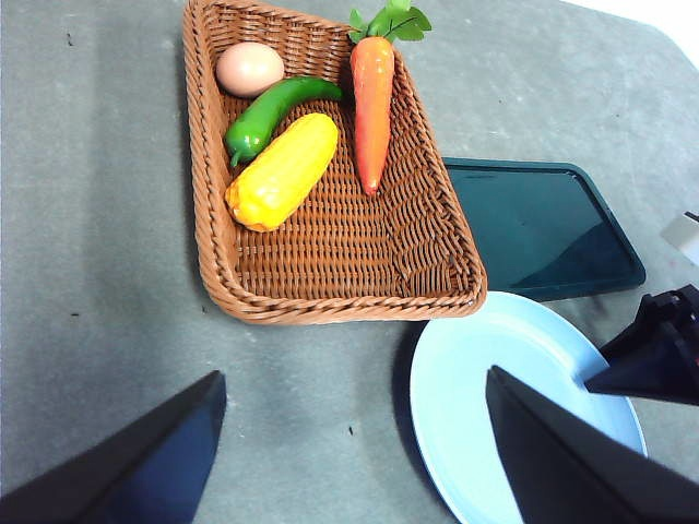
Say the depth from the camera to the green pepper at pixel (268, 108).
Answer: Around 39.3 cm.
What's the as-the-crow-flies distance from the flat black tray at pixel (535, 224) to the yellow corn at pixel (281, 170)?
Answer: Around 29.1 cm.
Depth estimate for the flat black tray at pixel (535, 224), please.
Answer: Around 50.9 cm.
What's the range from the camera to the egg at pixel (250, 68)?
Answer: Around 40.5 cm.
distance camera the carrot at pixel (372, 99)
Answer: Around 42.7 cm.
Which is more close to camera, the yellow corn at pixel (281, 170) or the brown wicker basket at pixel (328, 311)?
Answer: The brown wicker basket.
